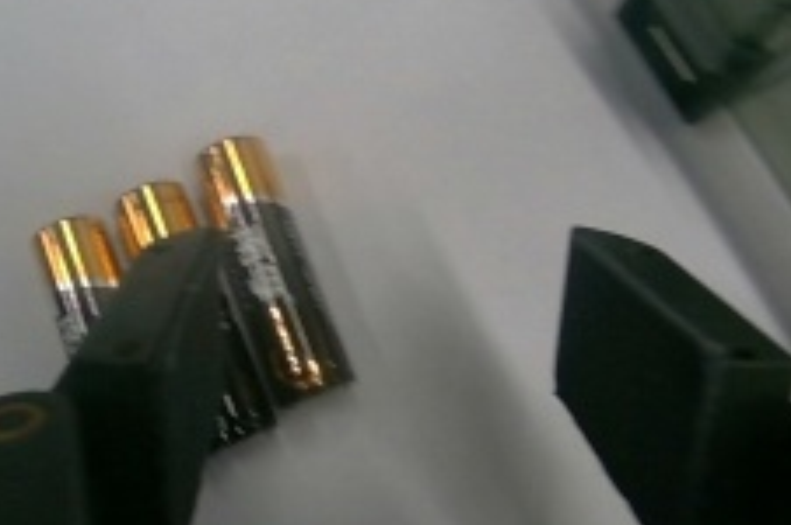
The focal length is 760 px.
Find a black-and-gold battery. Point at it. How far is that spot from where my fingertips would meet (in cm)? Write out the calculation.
Where the fingertips would meet: at (381, 299), depth ≈ 11.2 cm
Black-and-gold battery: at (281, 316), depth ≈ 13.0 cm
Forward = object depth - fingertip depth = 13.0 - 11.2 = 1.8 cm
Right of the fingertips ≈ -1.5 cm
Down from the fingertips ≈ 0.4 cm
Straight-line distance = √(forward² + right² + down²) = √(1.8² + (-1.5)² + 0.4²) = 2.4 cm
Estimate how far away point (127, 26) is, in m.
0.16
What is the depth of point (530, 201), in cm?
14.4
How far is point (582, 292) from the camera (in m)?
0.09
